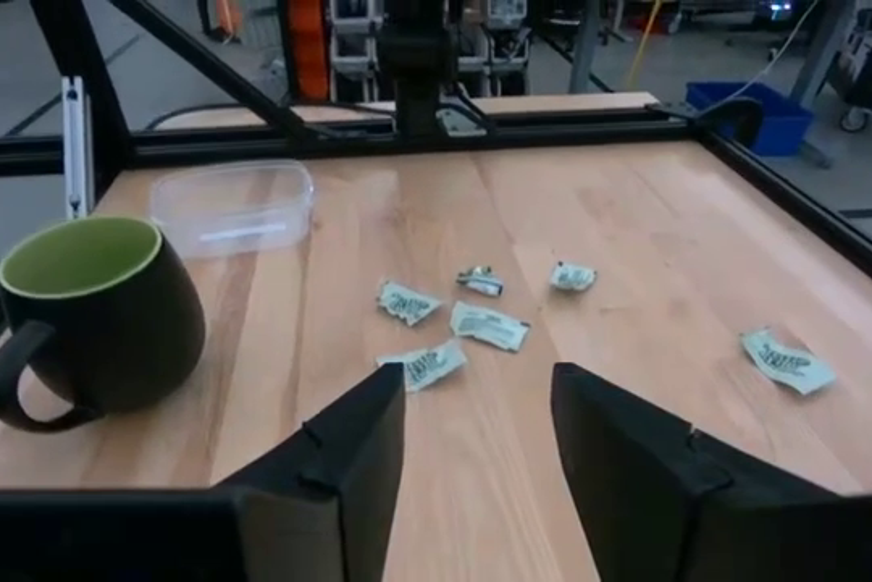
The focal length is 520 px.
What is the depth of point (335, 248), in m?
0.488
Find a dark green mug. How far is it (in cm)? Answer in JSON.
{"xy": [97, 293], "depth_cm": 27.6}
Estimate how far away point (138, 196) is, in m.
0.564
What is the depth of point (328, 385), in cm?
36.2
